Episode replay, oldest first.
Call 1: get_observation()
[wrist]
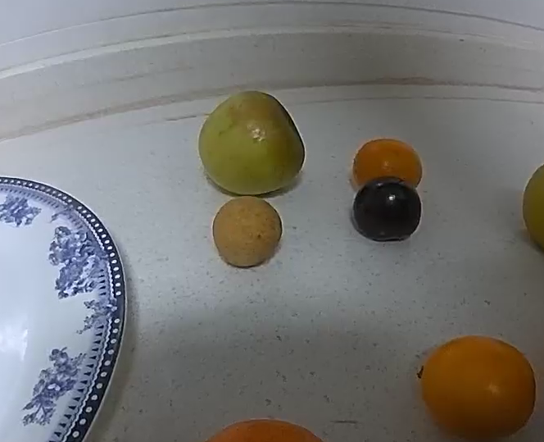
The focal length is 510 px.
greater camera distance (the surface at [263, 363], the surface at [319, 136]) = The surface at [319, 136]
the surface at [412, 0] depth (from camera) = 0.367 meters
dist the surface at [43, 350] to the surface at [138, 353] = 0.033 meters
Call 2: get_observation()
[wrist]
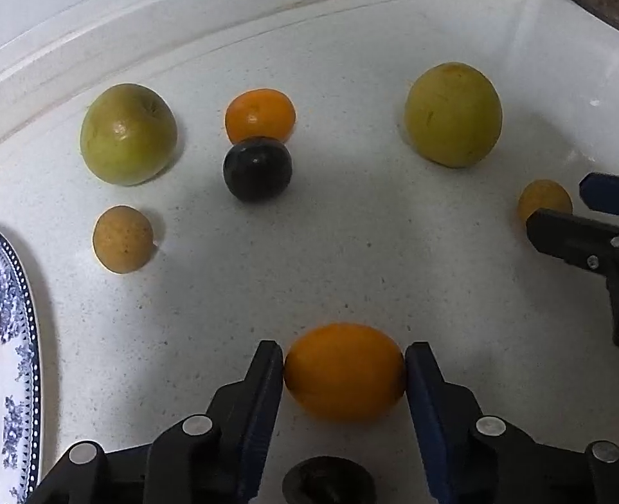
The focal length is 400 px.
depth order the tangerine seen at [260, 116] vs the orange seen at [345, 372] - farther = The tangerine
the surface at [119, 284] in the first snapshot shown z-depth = 0.171 meters
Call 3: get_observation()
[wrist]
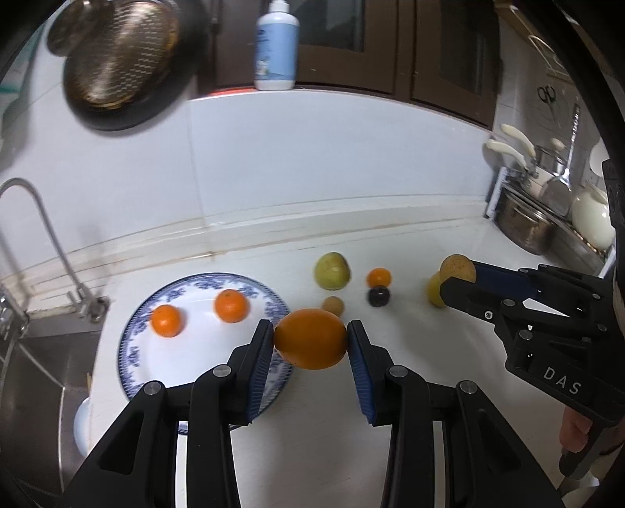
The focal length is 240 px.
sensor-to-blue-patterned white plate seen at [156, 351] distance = 0.226 meters
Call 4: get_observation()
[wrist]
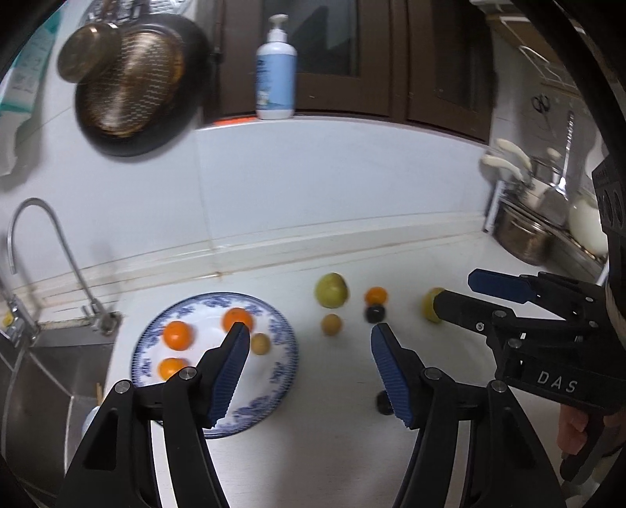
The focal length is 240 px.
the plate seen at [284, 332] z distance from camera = 0.292 meters
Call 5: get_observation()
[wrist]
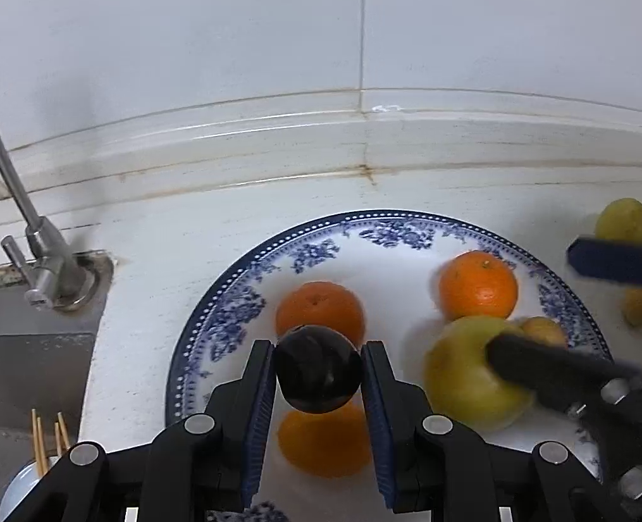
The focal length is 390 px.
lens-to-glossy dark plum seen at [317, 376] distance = 0.108 meters
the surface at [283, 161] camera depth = 0.279 meters
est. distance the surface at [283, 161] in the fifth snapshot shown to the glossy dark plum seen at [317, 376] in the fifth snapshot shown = 0.203 meters
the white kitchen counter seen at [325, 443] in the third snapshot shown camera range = 0.172 meters
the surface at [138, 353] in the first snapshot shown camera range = 0.164 meters
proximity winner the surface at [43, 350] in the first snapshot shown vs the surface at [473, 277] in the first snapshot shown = The surface at [43, 350] in the first snapshot shown
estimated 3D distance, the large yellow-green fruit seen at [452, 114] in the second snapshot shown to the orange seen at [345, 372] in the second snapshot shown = 0.117 meters
